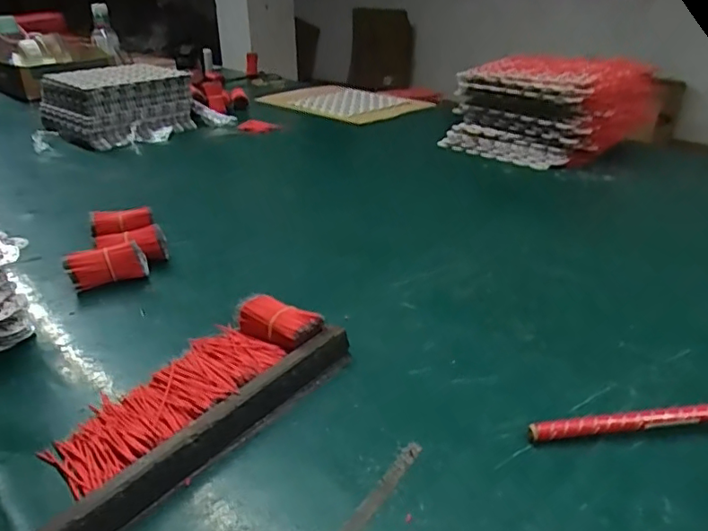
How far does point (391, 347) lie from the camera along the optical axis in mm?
452

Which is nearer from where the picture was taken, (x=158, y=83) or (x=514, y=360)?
(x=514, y=360)

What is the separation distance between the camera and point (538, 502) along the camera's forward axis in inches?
12.44

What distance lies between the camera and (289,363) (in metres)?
0.398

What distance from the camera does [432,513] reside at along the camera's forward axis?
0.310m

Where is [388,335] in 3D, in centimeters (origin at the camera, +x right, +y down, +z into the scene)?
(3.0, 6.0, 46.7)

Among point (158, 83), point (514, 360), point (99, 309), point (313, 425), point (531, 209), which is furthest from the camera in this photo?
point (158, 83)

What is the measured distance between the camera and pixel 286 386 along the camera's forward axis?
1.283 ft

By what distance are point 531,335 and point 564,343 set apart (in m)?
0.027

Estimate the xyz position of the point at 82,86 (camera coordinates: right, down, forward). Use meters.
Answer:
(-0.521, -0.343, 1.040)

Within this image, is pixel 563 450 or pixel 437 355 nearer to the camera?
pixel 563 450

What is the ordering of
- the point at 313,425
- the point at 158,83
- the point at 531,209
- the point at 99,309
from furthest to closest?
1. the point at 158,83
2. the point at 531,209
3. the point at 99,309
4. the point at 313,425

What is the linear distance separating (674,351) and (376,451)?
267 millimetres

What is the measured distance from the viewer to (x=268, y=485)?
0.329 metres

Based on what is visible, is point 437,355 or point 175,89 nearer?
point 437,355

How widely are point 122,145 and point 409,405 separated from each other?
88.8 cm

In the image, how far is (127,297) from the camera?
0.534m

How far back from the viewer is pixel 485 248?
23.85 inches

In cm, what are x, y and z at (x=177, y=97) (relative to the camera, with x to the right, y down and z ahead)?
(-36.0, -34.3, 110.6)

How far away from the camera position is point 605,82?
0.849 m

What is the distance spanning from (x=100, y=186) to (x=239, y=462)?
0.642 meters

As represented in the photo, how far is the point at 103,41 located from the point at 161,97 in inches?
32.63
